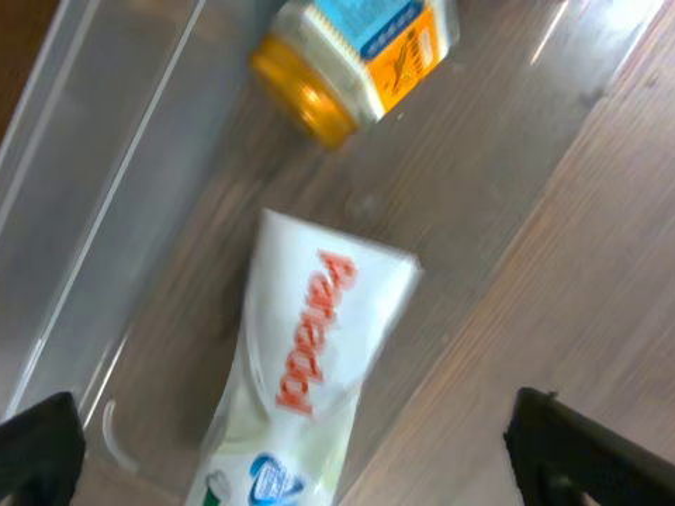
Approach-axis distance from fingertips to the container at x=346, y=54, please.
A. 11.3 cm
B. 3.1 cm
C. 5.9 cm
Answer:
C.
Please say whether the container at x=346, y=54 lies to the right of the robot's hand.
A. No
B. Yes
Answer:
B.
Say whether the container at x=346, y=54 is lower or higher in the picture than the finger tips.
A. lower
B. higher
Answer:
B.
